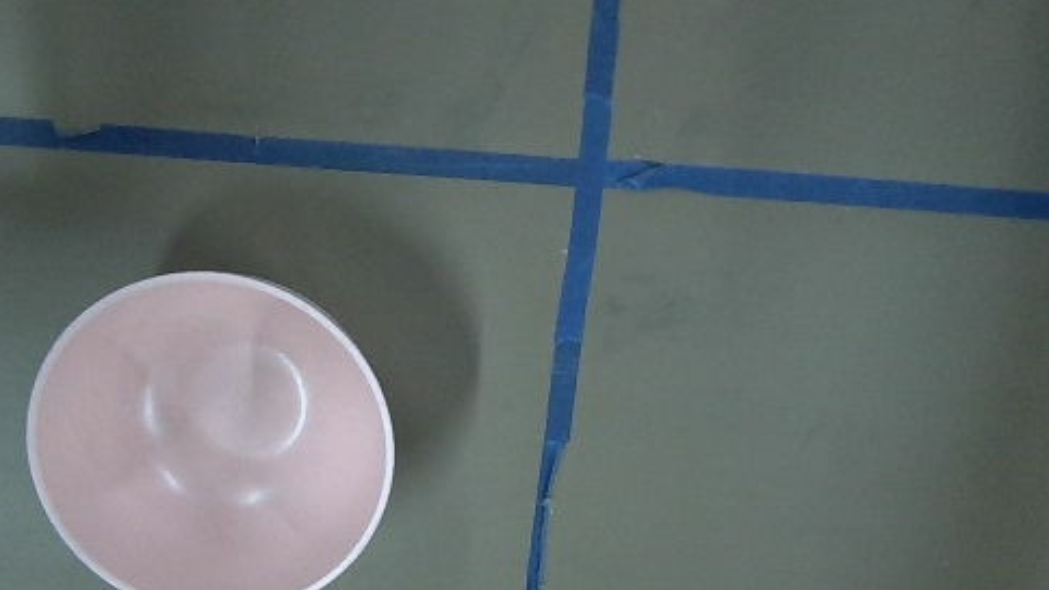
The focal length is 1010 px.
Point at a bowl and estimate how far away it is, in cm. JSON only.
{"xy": [213, 439], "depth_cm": 38.3}
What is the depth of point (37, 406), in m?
0.326
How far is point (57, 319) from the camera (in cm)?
37.5
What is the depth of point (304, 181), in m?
0.359
